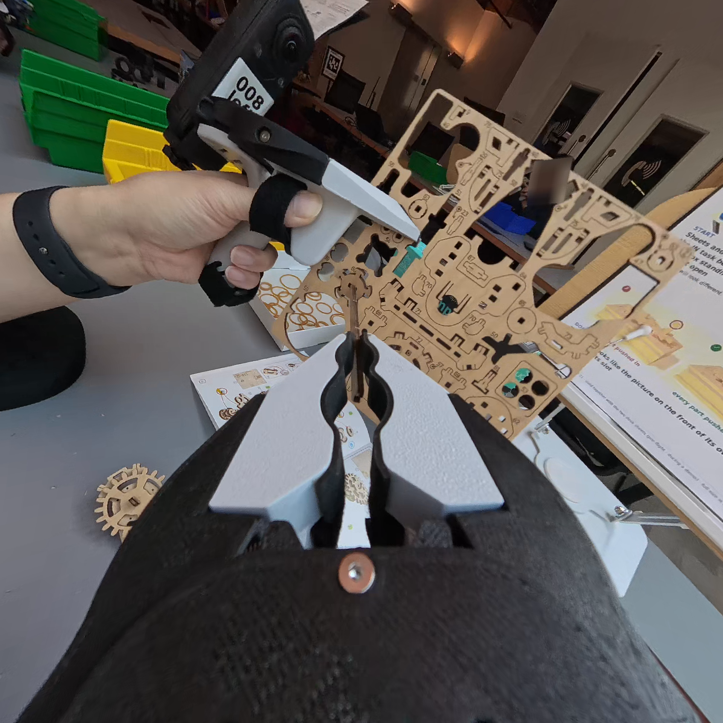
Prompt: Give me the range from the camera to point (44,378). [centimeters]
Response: 24.6 centimeters

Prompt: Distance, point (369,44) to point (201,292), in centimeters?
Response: 619.7 centimeters

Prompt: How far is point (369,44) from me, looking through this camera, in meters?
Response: 4.517 meters

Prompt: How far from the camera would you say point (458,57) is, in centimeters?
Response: 479.9 centimeters

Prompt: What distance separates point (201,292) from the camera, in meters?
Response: 0.411 meters

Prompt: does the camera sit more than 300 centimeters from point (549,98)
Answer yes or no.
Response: Yes

